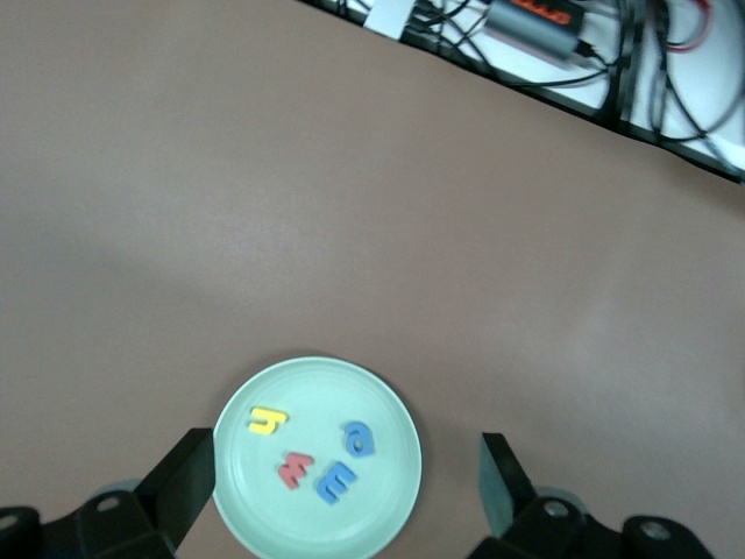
Estimate how far from the lens the pale mint-green plastic plate @ <324, 395> is. (Unit: centimetres)
=> approx. 44.5 centimeters
Determine the left-right offset of the pale mint-green plastic plate @ <324, 395> from the fingertips. (Unit: centimetres)
=> 4.1 centimeters to the left
